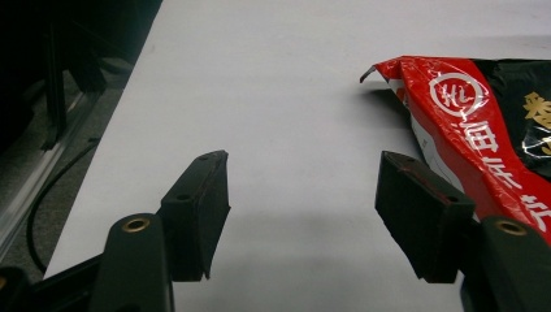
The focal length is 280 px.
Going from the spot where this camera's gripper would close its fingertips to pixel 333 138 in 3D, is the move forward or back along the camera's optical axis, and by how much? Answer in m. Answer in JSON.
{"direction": "forward", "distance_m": 0.050}

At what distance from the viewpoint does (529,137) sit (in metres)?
0.136

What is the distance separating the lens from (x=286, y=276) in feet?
0.365

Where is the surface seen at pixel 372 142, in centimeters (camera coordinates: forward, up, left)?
(16.2, 0.8, -5.6)

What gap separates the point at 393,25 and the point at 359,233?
0.736 feet

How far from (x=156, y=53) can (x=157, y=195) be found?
0.133m

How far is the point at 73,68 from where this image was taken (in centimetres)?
113.8

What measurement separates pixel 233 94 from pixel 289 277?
0.398ft

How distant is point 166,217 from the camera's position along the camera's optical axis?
67mm

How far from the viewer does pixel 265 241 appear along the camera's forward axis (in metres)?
0.121

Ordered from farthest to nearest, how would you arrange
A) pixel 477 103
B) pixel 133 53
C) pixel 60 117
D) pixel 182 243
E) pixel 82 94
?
pixel 133 53, pixel 82 94, pixel 60 117, pixel 477 103, pixel 182 243

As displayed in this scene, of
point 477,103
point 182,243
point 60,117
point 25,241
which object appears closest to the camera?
point 182,243

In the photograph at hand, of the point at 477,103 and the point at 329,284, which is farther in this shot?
the point at 477,103

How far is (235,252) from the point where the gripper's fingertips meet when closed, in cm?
4.3

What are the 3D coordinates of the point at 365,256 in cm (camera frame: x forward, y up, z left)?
(11.7, -4.2, -3.8)

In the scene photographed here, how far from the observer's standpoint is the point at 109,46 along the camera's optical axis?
3.845 feet

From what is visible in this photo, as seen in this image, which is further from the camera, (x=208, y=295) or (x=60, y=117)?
(x=60, y=117)

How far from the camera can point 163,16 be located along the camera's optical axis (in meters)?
0.262

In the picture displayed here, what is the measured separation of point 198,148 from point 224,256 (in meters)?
0.063

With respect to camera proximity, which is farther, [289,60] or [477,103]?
[289,60]

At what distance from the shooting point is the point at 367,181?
5.64 inches

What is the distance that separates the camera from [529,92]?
0.147 m

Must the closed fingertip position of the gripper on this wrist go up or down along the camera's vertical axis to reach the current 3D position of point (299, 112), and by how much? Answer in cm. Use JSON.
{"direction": "up", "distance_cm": 3.4}

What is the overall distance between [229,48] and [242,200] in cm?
14.3

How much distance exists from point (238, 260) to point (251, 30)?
204 millimetres

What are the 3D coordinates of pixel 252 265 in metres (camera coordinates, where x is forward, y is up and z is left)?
(0.113, -0.045, 0.009)

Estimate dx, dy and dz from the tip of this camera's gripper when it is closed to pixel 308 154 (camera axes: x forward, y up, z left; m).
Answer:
(0.042, 0.007, -0.008)
